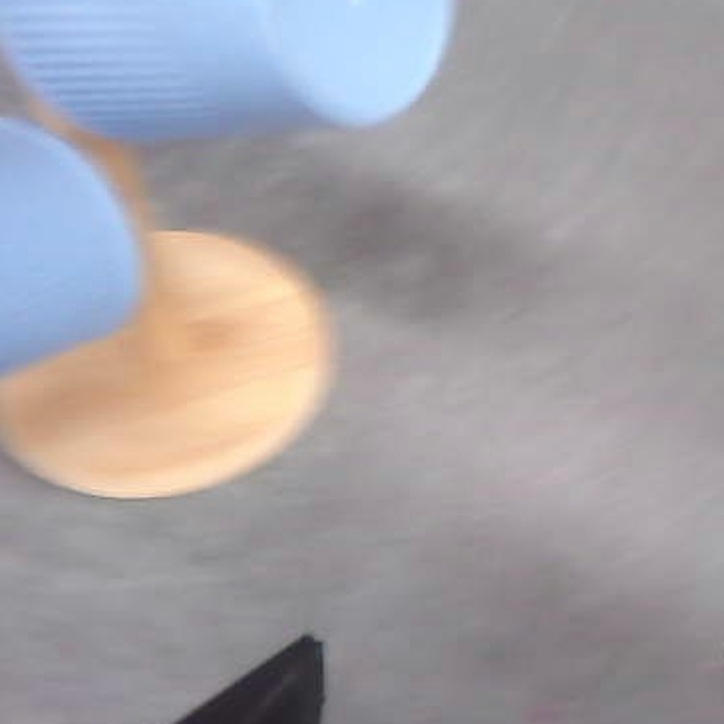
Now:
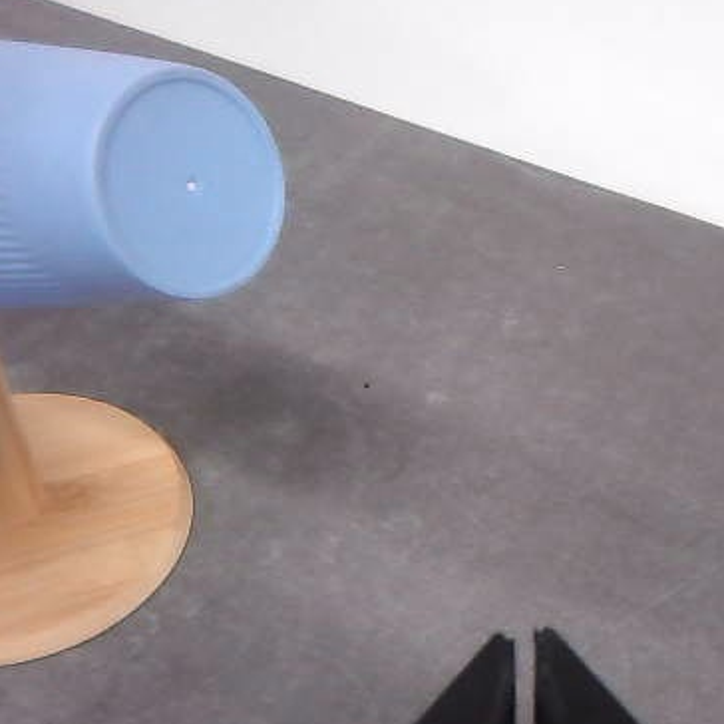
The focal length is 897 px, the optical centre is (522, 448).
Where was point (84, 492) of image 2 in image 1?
[225, 331]
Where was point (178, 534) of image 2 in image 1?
[316, 372]
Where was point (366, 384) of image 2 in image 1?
[484, 218]
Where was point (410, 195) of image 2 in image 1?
[521, 5]
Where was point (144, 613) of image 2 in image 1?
[283, 450]
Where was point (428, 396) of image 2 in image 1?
[548, 231]
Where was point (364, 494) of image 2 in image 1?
[488, 333]
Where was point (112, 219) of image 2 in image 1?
[281, 44]
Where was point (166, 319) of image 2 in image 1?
[279, 149]
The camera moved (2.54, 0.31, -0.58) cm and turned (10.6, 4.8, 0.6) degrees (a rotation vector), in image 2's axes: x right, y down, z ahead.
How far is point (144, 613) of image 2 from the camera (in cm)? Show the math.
Same point in image 1: (283, 450)
Lens distortion: small
Without the rotation = (283, 450) rotated by (-10.6, -4.8, -0.6) degrees = (196, 623)
Shift in x = 196 - 144 = 52 px
Pixels from centre = 196 - 522 = -326 px
Depth = (focal length * move right - pixels from centre * move ahead) / shift = (897 * 2.54 - (-326) * (-0.58)) / 52 = (2278.38 - 189.08) / 52 = 2089.3 / 52 = 40.2 cm
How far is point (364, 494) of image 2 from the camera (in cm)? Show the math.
Same point in image 1: (488, 333)
Lens distortion: small
Without the rotation = (488, 333) rotated by (-10.6, -4.8, -0.6) degrees = (412, 500)
Shift in x = 412 - 364 = 48 px
Pixels from centre = 412 - 522 = -110 px
Depth = (focal length * move right - pixels from centre * move ahead) / shift = (897 * 2.54 - (-110) * (-0.58)) / 48 = (2278.38 - 63.8) / 48 = 2214.58 / 48 = 46.1 cm
